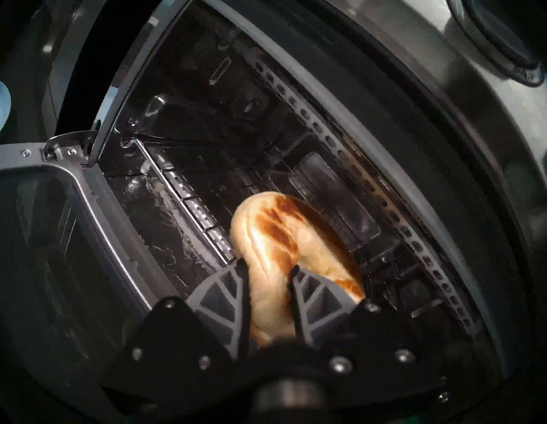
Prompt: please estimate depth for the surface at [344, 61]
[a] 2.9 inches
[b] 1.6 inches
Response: [a] 2.9 inches

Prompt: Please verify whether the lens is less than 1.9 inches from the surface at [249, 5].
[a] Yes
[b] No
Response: [b] No

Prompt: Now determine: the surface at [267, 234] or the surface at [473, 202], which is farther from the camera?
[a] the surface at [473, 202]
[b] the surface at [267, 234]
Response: [b] the surface at [267, 234]

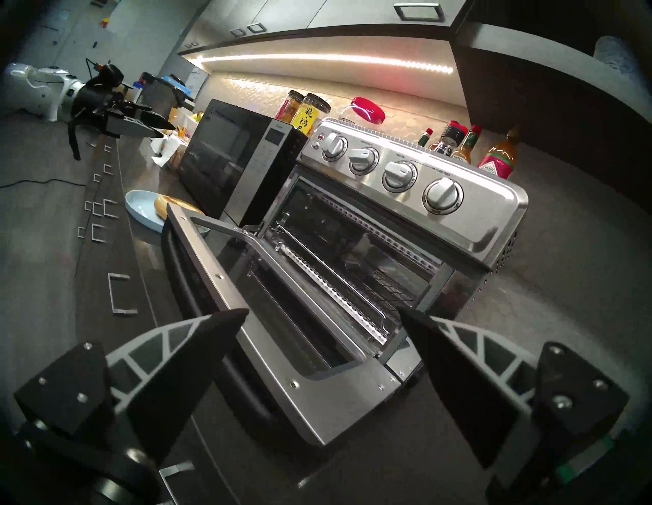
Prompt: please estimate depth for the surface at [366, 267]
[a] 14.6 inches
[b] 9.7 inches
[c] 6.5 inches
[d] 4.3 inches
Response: [a] 14.6 inches

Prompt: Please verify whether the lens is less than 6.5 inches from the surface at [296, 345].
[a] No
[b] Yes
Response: [a] No

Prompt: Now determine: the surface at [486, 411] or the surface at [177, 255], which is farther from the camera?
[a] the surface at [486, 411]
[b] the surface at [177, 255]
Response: [b] the surface at [177, 255]

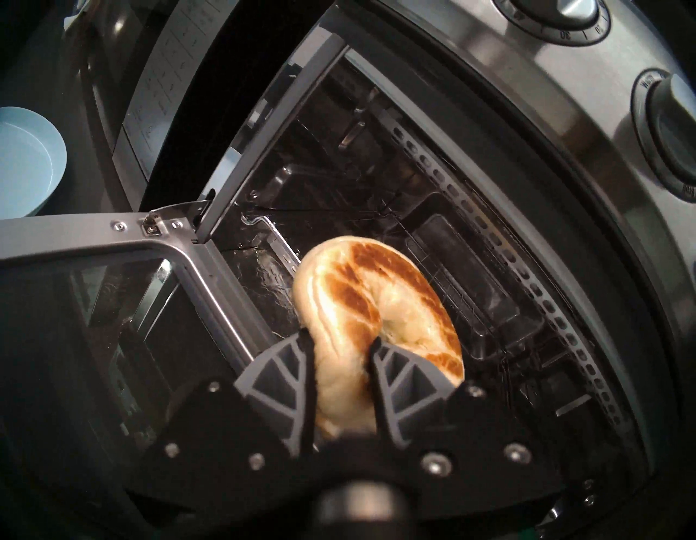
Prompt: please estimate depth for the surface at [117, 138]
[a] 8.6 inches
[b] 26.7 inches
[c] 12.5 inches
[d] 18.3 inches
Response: [a] 8.6 inches

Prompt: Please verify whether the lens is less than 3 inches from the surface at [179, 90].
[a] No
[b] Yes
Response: [a] No

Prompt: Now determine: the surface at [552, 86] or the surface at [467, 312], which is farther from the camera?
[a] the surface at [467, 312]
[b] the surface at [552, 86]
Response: [a] the surface at [467, 312]

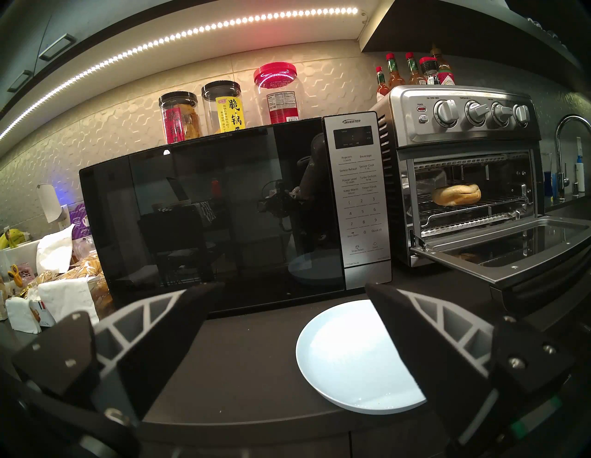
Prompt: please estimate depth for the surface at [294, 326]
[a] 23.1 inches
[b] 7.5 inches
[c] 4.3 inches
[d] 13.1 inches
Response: [d] 13.1 inches

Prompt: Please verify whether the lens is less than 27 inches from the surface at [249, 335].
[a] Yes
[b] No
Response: [a] Yes

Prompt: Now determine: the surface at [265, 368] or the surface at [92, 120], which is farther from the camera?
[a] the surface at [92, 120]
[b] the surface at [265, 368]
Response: [a] the surface at [92, 120]

